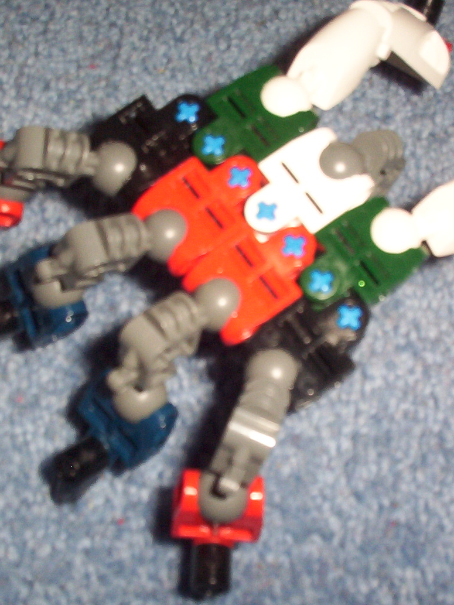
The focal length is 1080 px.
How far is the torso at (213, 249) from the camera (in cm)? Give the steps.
Opposite edges: (177, 166), (285, 308)
Physical span: about 3.2 cm
Span in the image = sqrt((285 - 177)^2 + (308 - 166)^2) = 178 px
Distance = focal length * physical span / span in the image = 1080 * 3.2 / 178 = 19.4 cm
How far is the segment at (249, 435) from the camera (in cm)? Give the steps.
Opposite edges: (284, 350), (212, 523)
Physical span: about 3.2 cm
Span in the image = sqrt((284 - 212)^2 + (523 - 350)^2) = 187 px
Distance = focal length * physical span / span in the image = 1080 * 3.2 / 187 = 18.5 cm
